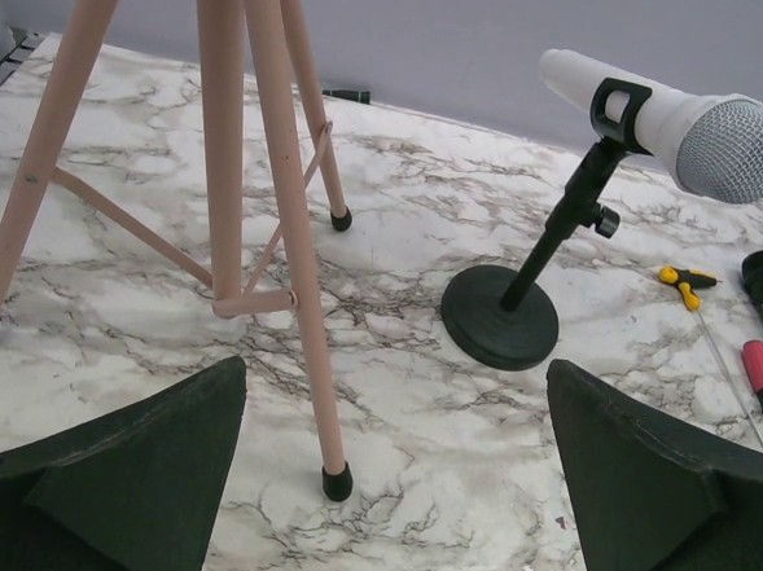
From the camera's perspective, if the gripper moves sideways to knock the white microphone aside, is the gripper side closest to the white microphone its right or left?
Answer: right
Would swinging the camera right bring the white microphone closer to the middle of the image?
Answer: yes
